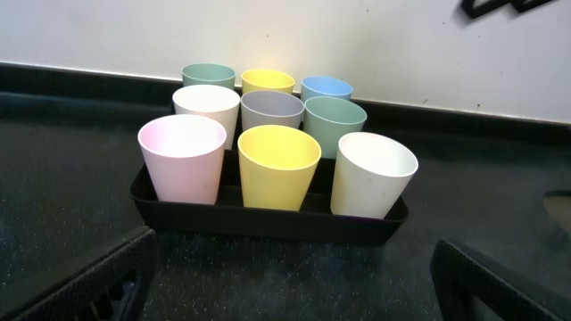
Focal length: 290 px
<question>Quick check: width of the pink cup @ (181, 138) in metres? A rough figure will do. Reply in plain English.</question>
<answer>That'd be about 0.07 metres.</answer>
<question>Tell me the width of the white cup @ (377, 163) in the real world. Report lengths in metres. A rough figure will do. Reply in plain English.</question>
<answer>roughly 0.07 metres</answer>
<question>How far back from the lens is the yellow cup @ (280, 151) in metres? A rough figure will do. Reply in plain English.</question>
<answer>Approximately 0.31 metres.</answer>
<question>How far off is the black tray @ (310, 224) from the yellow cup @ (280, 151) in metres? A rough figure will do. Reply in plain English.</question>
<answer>Best guess: 0.08 metres.</answer>
